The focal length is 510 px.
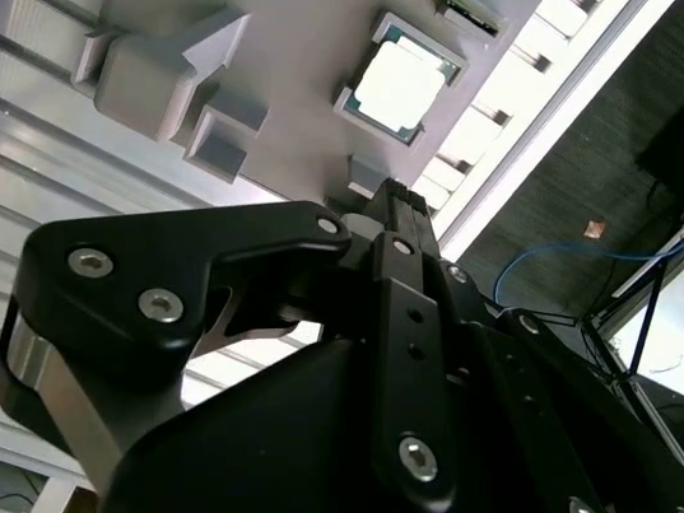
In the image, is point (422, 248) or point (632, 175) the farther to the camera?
point (632, 175)

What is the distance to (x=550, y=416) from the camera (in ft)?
0.277

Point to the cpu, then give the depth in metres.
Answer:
[400, 84], 0.291 metres

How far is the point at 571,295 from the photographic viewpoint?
1445 mm

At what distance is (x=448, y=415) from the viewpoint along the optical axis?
0.251ft

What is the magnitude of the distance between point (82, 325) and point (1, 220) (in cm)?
36.6

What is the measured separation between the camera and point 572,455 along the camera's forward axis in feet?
0.256

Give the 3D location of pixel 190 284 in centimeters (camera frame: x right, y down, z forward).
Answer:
(-2.5, 0.5, 8.3)

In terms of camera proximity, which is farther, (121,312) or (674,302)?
(674,302)

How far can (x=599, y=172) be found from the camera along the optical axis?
1240mm

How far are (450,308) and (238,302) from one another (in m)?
0.048

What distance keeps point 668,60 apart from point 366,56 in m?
1.111

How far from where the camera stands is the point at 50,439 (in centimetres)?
8.5

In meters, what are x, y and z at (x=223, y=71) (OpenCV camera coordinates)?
(-0.072, -0.112, 0.305)

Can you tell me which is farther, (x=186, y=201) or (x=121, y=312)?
(x=186, y=201)

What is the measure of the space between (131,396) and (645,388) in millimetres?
1760

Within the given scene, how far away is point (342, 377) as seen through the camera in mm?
83

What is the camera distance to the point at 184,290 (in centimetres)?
8.1
